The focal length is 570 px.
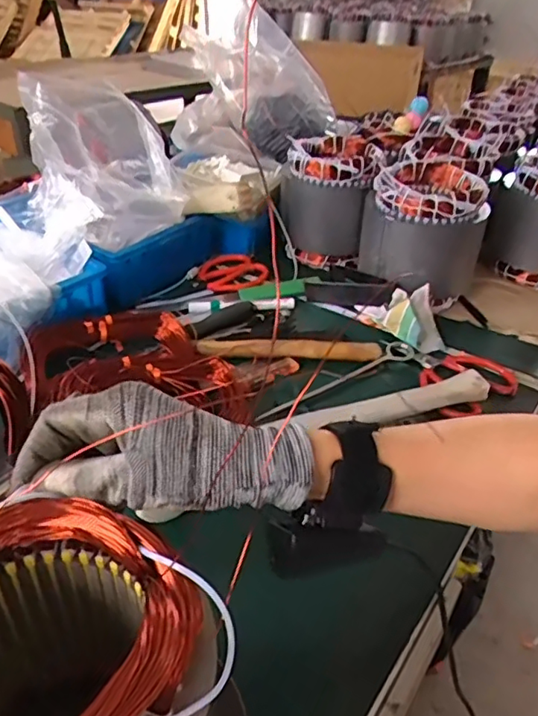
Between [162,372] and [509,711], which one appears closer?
[162,372]

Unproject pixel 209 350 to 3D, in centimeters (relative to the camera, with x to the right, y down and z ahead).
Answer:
(-7.1, -0.9, 67.3)

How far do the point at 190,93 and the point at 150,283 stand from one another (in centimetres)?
161.6

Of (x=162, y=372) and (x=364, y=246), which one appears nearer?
(x=162, y=372)

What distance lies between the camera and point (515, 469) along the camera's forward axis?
1.054ft

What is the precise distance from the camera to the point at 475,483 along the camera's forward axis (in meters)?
0.328

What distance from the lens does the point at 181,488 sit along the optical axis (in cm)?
28.8

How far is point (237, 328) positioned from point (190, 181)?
0.273m

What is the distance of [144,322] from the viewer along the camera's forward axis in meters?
0.663

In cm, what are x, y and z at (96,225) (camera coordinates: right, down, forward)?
(-21.2, -16.3, 70.1)

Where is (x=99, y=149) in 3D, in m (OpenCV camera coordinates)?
(-0.261, -0.322, 0.877)

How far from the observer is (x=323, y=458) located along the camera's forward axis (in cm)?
31.2

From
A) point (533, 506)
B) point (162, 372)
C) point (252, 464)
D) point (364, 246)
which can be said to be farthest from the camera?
point (364, 246)

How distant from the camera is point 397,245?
75.6 cm

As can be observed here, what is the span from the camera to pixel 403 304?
2.230 ft

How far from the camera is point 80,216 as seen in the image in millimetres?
685

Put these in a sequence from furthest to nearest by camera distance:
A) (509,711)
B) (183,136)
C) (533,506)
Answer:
(509,711)
(183,136)
(533,506)

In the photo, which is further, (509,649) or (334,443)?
(509,649)

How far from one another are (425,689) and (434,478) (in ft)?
2.985

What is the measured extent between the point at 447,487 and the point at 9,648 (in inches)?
10.27

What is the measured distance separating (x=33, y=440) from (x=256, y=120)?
0.741 meters

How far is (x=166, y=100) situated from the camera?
2194mm

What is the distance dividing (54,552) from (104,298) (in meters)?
0.457
